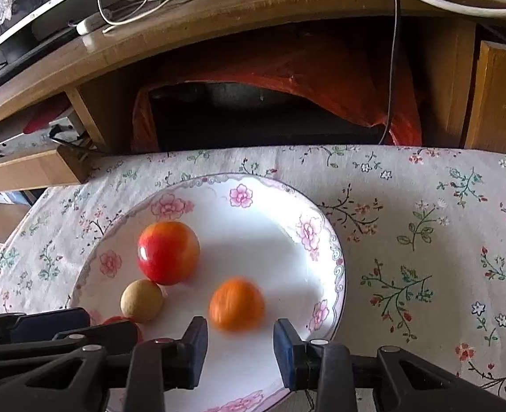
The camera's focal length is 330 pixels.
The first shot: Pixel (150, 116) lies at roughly 0.388 m from the camera.
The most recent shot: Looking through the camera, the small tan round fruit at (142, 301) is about 0.197 m away.
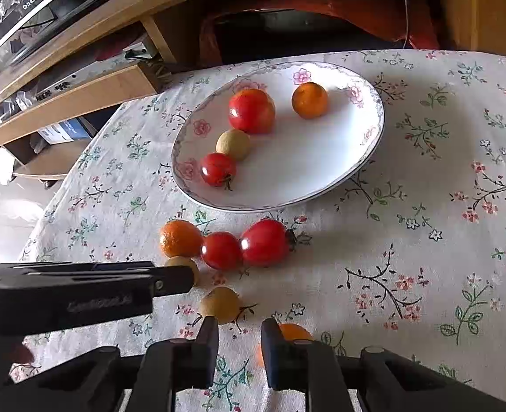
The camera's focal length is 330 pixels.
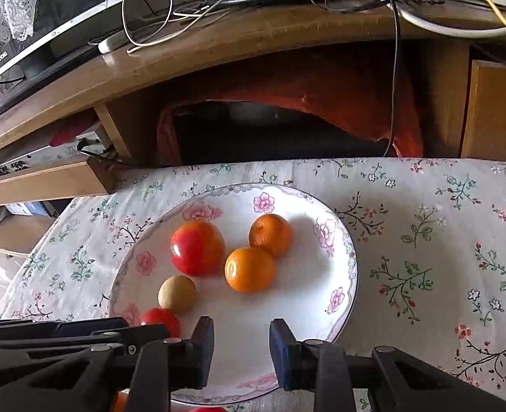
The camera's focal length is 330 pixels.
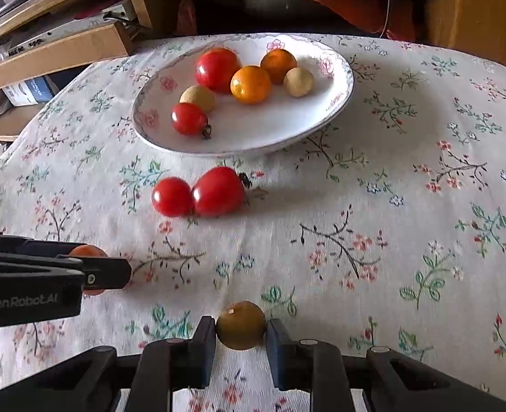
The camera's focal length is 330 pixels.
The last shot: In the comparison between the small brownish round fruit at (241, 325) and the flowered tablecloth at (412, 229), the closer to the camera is the small brownish round fruit.
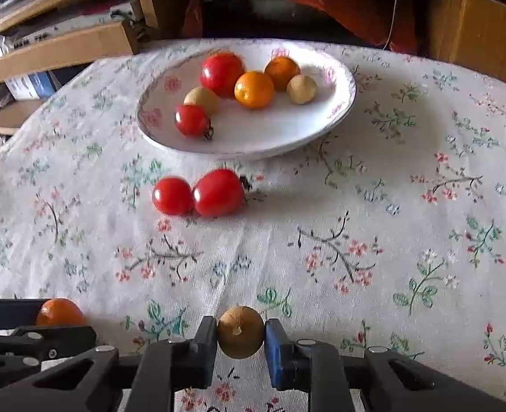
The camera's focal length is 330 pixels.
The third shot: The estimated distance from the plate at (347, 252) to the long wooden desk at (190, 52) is 0.231 m.
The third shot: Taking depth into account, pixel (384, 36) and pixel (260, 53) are 0.117 m apart.
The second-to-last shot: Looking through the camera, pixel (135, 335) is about 0.179 m away.
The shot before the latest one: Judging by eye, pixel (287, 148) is 0.250 m from the camera.
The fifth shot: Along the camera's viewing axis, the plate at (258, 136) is 0.260 m out.
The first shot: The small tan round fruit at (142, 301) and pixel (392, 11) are 0.287 m apart.
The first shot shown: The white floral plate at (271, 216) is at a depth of 0.232 m.
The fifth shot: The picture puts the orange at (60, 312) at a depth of 0.158 m.
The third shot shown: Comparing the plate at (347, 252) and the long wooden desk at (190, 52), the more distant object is the long wooden desk.
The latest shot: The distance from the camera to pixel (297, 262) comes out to 0.196 m.
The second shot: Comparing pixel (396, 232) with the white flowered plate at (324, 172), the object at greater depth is the white flowered plate at (324, 172).
